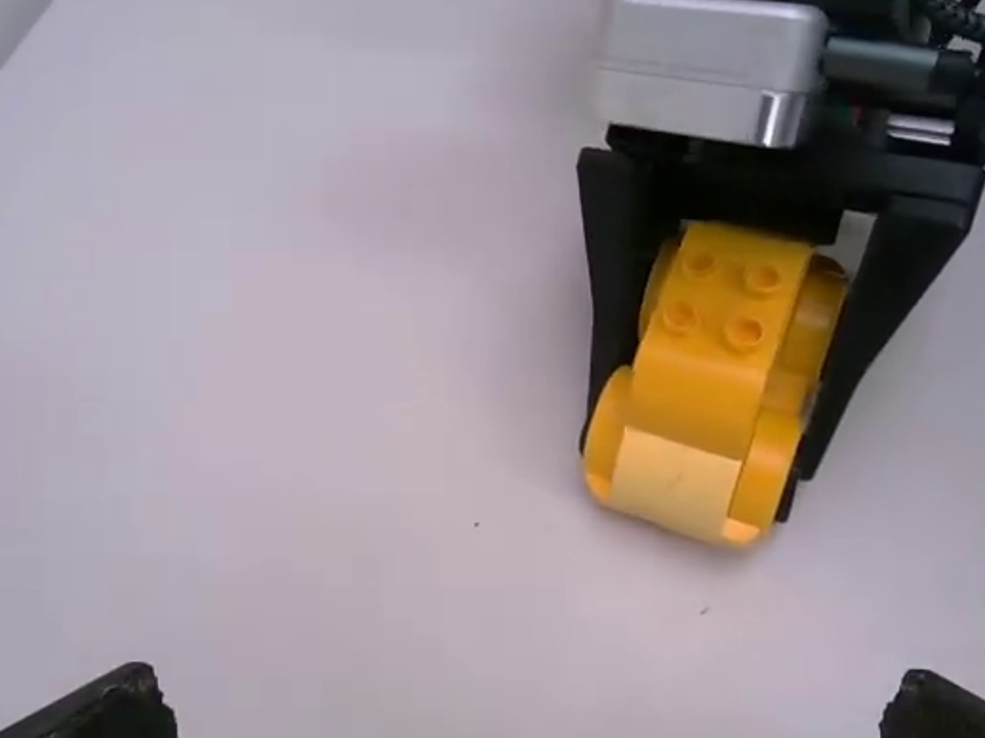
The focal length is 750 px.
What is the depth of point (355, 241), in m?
0.293
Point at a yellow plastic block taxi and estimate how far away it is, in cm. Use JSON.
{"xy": [705, 367], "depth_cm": 18.5}
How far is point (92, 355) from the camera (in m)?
0.293
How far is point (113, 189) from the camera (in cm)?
32.6
